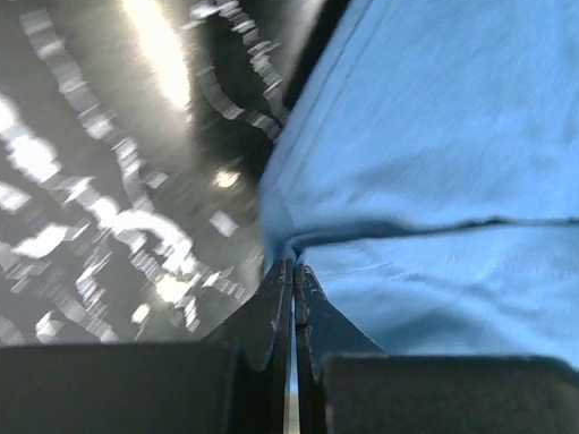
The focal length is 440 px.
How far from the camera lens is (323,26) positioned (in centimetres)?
11.4

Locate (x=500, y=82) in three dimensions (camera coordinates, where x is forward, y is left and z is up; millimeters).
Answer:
(120, -59, 38)

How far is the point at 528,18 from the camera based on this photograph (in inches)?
4.36

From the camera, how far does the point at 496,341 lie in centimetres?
17.5

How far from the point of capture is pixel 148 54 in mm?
115

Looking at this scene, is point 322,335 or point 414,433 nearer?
point 414,433

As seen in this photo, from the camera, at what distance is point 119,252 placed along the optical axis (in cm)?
15.8

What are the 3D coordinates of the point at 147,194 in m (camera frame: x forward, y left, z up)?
(0.143, 0.046, 0.007)

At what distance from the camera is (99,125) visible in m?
0.13

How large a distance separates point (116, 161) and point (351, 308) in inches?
3.97

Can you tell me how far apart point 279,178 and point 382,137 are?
0.04 meters

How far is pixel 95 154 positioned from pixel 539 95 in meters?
0.13

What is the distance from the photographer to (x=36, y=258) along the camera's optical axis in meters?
0.16

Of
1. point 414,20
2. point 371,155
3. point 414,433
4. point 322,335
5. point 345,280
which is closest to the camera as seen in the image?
point 414,433

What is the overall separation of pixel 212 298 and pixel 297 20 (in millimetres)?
111

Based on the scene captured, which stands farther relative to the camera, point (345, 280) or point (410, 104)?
point (345, 280)

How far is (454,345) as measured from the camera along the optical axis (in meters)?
0.18

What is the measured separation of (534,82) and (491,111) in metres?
0.01

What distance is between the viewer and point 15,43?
0.364 ft

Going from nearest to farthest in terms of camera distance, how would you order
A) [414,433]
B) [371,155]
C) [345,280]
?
[414,433], [371,155], [345,280]

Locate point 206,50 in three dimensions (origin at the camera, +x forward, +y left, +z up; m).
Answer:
(0.116, 0.022, 0.044)

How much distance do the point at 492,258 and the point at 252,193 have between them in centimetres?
8.9

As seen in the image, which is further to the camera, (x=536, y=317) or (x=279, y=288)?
(x=536, y=317)
